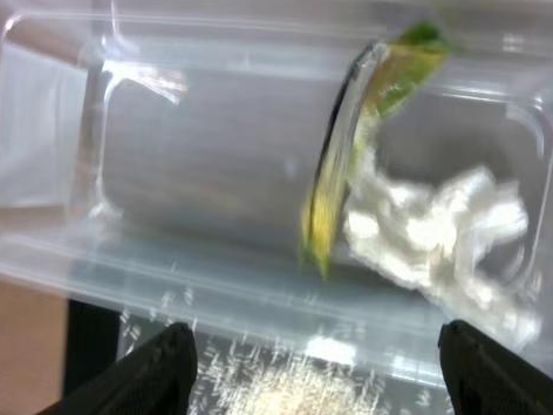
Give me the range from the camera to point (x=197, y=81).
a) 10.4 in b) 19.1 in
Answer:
a) 10.4 in
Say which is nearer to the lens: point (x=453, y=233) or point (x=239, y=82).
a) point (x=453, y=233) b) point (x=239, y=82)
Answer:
a) point (x=453, y=233)
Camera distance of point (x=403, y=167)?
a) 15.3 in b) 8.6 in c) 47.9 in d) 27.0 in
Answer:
b) 8.6 in
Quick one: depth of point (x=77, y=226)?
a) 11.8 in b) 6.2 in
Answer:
a) 11.8 in
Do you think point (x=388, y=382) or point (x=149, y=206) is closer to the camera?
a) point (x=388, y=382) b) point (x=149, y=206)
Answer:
a) point (x=388, y=382)
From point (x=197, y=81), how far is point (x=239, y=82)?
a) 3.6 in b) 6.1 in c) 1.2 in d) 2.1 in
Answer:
c) 1.2 in
